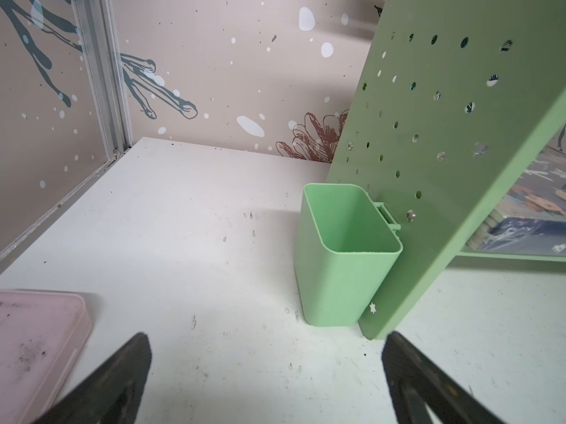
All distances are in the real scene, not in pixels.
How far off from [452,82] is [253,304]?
23.3 cm

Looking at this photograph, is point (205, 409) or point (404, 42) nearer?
point (205, 409)

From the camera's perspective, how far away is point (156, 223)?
11.80 inches

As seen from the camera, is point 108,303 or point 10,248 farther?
point 10,248

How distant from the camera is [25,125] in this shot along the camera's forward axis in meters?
0.286

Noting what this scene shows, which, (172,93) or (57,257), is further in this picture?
(172,93)

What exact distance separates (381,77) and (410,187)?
0.123 meters

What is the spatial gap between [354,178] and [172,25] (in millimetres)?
403

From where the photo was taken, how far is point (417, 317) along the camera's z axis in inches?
10.71

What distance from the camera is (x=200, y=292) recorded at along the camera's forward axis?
23.8 cm

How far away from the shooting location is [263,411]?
17.8 cm

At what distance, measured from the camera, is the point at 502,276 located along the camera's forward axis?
1.175ft

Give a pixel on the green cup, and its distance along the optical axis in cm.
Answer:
(342, 257), 17.3 cm

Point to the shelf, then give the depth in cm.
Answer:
(442, 128), 17.1 cm

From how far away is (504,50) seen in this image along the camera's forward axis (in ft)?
0.446

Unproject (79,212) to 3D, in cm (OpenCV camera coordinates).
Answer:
(-26.1, 0.1, 28.7)

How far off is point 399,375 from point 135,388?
0.093 m

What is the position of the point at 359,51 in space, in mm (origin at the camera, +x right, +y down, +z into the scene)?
(144, -287, 461)

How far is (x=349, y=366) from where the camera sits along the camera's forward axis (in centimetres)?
21.7
